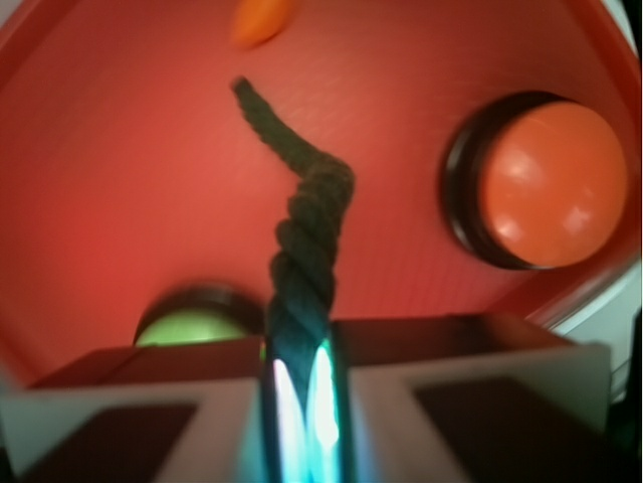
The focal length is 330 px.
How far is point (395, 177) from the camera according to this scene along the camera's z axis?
0.574ft

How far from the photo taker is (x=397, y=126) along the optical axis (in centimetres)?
16.9

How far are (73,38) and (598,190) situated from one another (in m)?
0.27

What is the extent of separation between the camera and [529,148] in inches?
5.16

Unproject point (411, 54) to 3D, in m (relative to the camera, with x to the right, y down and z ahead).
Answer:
(0.053, -0.096, 0.161)

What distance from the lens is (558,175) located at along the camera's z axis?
0.13m

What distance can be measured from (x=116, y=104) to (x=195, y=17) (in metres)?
0.06

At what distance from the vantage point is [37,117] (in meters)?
0.17

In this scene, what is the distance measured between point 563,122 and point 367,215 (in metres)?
0.10

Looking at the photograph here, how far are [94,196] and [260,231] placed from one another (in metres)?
0.10

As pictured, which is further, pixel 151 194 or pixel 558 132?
pixel 151 194

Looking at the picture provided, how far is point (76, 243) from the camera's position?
187 millimetres

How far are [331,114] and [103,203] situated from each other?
13.4 cm

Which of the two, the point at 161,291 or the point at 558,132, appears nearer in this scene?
the point at 558,132

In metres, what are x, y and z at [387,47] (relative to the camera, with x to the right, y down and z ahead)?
(0.041, -0.099, 0.161)

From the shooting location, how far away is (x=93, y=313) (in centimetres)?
19.8

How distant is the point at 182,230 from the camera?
184mm

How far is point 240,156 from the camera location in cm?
17.4

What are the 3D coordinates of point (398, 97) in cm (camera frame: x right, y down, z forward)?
(4.7, -7.6, 16.6)

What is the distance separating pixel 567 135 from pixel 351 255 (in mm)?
113
